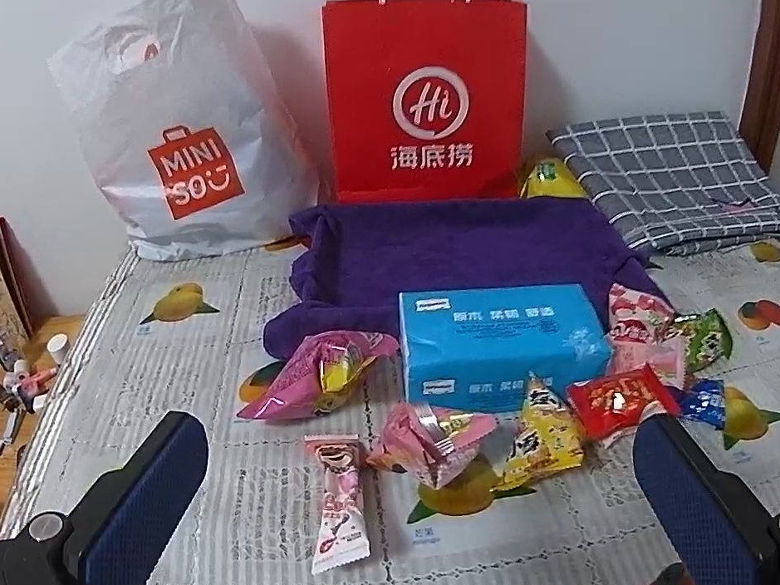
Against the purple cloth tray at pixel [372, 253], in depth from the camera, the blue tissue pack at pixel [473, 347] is closer.
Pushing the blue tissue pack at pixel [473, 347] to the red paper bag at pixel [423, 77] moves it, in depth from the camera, farther
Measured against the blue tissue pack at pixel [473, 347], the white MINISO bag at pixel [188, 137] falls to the left in the image.
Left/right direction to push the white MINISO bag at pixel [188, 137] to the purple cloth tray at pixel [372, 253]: right.
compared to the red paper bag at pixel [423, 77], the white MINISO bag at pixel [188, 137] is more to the left in this shot.
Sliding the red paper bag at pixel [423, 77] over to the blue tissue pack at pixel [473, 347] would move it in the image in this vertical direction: down.
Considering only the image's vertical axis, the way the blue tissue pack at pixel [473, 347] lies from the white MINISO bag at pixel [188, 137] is down.
